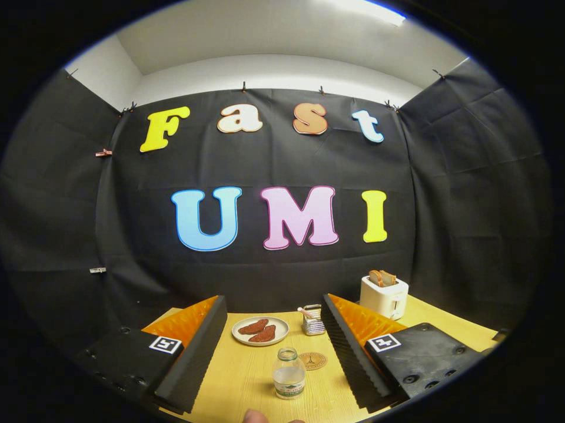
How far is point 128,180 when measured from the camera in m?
0.75

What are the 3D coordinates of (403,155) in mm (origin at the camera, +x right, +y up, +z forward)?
(825, 448, 1080)

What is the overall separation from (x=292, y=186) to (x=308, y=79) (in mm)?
1036

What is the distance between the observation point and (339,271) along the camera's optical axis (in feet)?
2.76

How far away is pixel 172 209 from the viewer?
0.77 m

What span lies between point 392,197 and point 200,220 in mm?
1027

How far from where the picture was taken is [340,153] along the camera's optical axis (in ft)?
3.18

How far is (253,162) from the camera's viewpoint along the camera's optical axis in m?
0.87

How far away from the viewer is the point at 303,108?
98.6 centimetres

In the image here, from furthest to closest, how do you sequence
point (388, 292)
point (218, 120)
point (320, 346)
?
point (218, 120) → point (388, 292) → point (320, 346)

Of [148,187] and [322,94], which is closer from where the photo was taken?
[148,187]

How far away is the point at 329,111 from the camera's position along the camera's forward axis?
3.346 ft

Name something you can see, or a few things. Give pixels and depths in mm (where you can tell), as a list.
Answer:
- cup (312, 319): 538 mm
- coaster (312, 361): 356 mm
- plate (260, 331): 562 mm
- toaster (385, 295): 518 mm
- table (236, 375)
- bottle (288, 374)

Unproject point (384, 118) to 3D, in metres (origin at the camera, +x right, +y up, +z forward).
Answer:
(0.747, 0.789, 1.110)

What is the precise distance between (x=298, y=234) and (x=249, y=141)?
55.9 cm

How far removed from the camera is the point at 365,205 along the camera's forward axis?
940 millimetres

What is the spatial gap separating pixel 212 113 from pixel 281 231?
813mm

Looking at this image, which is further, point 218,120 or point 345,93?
point 345,93
